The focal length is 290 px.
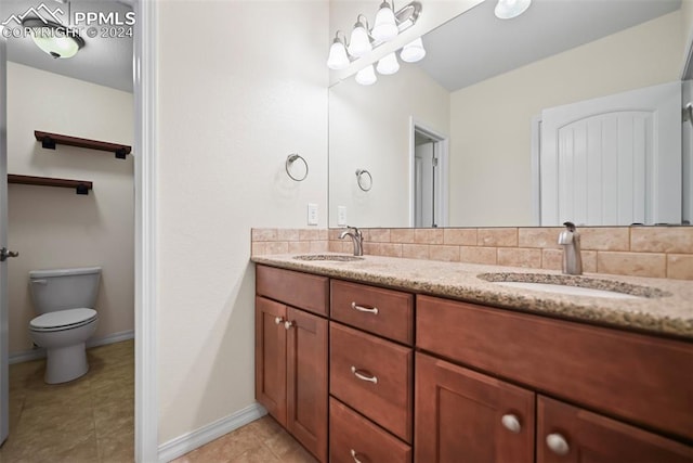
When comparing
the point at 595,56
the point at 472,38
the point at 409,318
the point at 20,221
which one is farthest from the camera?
the point at 20,221

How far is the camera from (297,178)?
1.76 metres

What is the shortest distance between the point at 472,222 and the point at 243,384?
1417 millimetres

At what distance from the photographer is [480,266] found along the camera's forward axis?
118 cm

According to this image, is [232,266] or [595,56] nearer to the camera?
[595,56]

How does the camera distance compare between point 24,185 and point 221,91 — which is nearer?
point 221,91

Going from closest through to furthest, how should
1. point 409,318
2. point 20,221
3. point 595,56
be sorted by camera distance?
point 409,318
point 595,56
point 20,221

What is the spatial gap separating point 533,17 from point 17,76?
352 centimetres

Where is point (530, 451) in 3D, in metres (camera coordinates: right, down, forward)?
(0.38, 0.46, 0.60)

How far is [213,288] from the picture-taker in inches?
55.7

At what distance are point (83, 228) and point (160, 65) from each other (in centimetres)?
203

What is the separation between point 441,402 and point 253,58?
178 centimetres

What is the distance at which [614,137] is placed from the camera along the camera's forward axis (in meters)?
0.98

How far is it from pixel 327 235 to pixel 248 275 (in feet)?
1.94

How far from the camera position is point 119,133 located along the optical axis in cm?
268

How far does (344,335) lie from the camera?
102 centimetres

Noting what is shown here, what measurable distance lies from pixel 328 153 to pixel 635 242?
1548mm

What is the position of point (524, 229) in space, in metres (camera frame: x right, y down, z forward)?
(0.70, -0.01, 1.14)

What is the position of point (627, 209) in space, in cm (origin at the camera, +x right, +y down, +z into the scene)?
(92, -7, 95)

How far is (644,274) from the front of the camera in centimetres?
88

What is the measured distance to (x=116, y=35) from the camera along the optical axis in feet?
6.35

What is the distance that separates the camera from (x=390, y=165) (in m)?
1.70
